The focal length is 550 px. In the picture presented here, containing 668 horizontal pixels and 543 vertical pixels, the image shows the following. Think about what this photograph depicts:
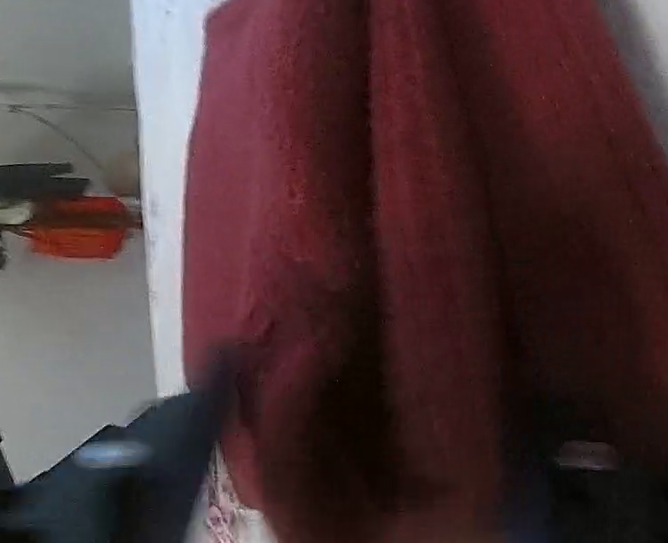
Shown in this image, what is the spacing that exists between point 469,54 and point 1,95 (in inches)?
124.39

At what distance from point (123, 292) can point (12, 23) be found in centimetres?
143.1

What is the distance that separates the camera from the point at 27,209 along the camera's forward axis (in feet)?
6.837

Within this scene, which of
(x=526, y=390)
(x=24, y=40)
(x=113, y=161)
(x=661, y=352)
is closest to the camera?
(x=661, y=352)

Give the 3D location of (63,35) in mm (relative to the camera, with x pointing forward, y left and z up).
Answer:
(2249, 1330, 1113)

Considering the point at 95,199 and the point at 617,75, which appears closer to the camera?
the point at 617,75

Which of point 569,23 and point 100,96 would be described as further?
point 100,96

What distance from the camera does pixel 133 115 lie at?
2.849m

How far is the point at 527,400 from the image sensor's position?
0.333 feet

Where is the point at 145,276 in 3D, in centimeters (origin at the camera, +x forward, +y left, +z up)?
(262.1, 94.1, -3.5)

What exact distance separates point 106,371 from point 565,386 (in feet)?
8.689

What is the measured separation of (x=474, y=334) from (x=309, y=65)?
0.063 metres

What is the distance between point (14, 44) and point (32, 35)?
125mm

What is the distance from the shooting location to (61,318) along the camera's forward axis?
7.836 feet

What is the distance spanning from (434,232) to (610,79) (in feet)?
0.141

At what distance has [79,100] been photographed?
2.705m

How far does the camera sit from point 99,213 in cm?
238.2

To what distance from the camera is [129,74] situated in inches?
103.71

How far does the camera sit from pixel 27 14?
205.3cm

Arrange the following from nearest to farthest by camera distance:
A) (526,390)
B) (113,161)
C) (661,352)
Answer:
(661,352), (526,390), (113,161)

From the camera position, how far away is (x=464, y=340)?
0.312 ft

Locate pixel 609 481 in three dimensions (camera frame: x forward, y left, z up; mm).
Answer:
(73, -42, -34)

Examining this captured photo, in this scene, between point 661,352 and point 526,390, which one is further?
point 526,390
